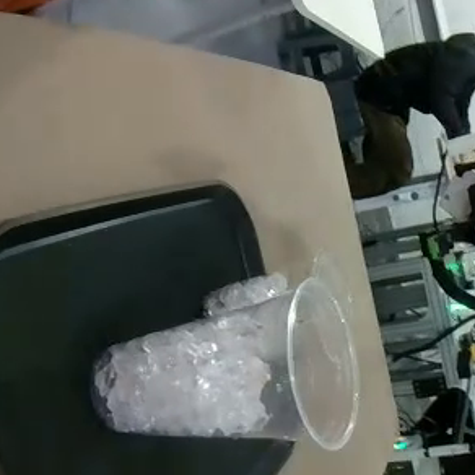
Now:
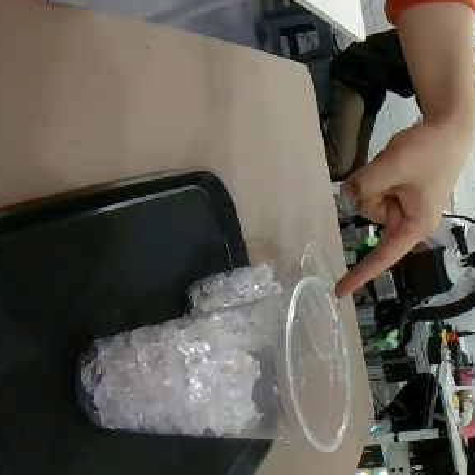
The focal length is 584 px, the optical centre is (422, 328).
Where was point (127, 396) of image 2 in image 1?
[139, 398]
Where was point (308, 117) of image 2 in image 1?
[325, 133]
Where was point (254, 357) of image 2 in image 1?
[264, 359]
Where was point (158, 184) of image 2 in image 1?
[172, 197]
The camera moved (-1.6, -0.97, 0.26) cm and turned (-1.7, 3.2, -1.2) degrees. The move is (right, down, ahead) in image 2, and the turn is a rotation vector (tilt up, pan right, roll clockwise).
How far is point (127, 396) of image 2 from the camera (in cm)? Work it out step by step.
Match in image 1: (139, 398)
Lens distortion: too large to triangulate
Estimated depth ≈ 29.1 cm
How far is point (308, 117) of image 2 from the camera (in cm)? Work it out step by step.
Match in image 1: (325, 133)
Lens distortion: too large to triangulate
Estimated depth ≈ 79.9 cm
